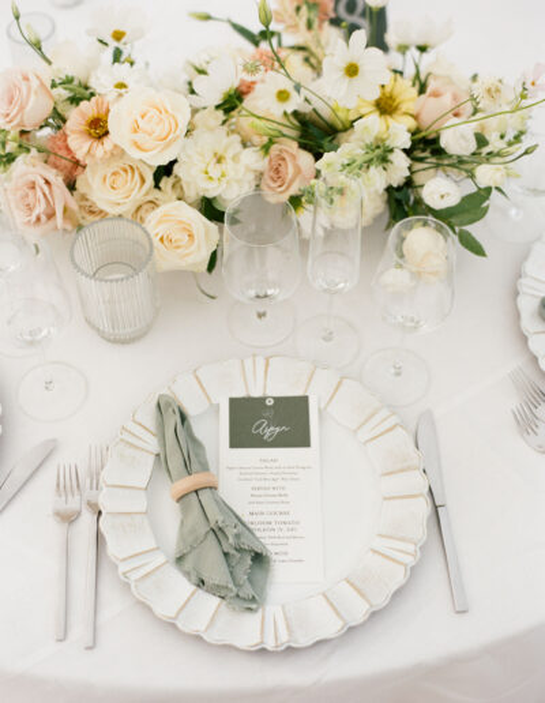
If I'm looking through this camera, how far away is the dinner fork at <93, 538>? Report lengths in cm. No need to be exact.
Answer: I'd say 110 cm.
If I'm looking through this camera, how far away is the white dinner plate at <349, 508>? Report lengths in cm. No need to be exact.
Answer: I'd say 113 cm.
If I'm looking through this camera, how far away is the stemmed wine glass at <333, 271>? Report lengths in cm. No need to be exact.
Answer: I'd say 122 cm.
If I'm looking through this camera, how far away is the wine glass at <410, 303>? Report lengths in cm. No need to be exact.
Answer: I'd say 118 cm.
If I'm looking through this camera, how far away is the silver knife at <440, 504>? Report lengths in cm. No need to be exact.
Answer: I'd say 114 cm.
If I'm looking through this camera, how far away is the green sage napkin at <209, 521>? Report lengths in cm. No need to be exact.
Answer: I'd say 110 cm.
